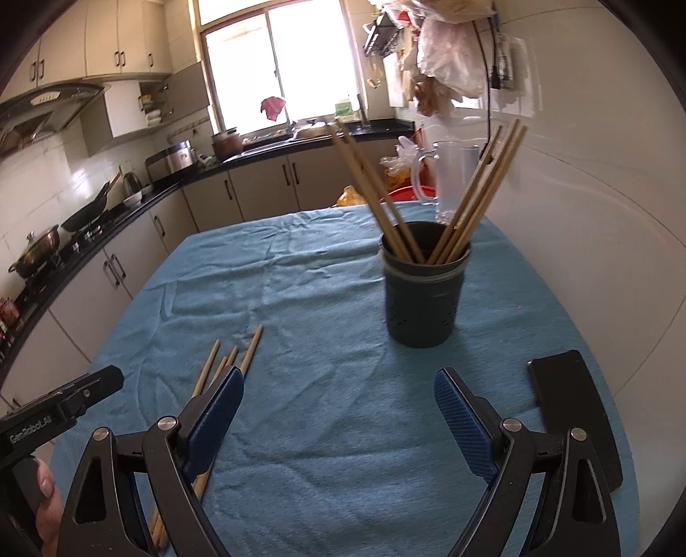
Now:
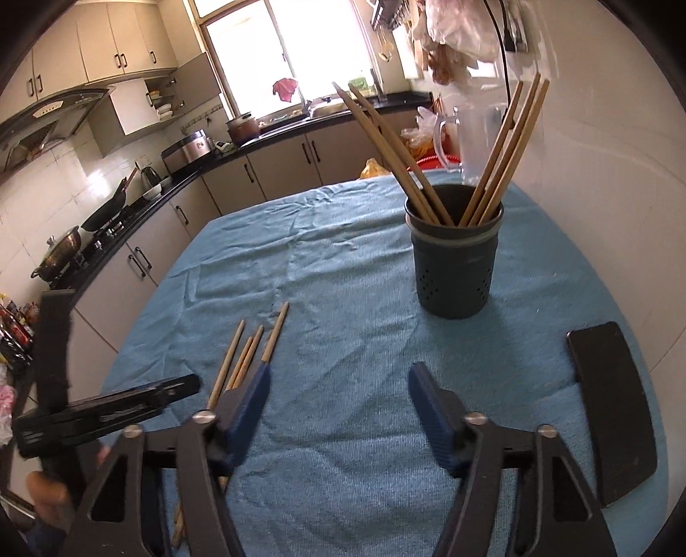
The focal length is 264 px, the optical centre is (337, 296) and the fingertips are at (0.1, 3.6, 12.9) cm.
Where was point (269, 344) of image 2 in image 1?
[244, 364]
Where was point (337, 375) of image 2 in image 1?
[308, 397]
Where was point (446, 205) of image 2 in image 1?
[418, 241]
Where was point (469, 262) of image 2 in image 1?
[435, 296]
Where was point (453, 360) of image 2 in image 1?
[419, 385]
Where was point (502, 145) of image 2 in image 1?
[476, 184]
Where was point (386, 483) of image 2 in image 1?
[355, 497]
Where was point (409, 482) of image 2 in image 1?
[377, 497]
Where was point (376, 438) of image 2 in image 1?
[345, 456]
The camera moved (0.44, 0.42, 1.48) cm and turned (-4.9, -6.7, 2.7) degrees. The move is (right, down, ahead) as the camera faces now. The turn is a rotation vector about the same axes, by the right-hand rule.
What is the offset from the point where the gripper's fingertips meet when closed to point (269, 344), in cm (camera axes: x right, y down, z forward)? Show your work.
In image 1: (244, 364)
Lens distortion: too large to triangulate
Estimated depth ≈ 25.8 cm
Right of the camera ≈ -6.9 cm
Down from the camera ≈ 4.8 cm
From the fingertips = (right, down, depth) − fingertips = (-6.9, 4.8, 25.8) − (0.1, 3.6, 12.9) = (-7.0, 1.2, 12.9) cm
Between the fingers? no
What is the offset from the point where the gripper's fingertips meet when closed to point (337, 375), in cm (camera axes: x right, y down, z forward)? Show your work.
In image 1: (308, 397)
Lens distortion: small
Corrected for the turn = (308, 397) rotated by (4.9, 6.7, -2.7) degrees = (343, 372)
Disparity in x = 343 − 337 = 6 px, too small to triangulate
Estimated depth ≈ 21.9 cm
Right of the camera ≈ -0.1 cm
Down from the camera ≈ 6.7 cm
From the fingertips = (right, down, depth) − fingertips = (-0.1, 6.7, 21.9) − (0.1, 3.6, 12.9) = (-0.2, 3.1, 9.0) cm
Between the fingers? no
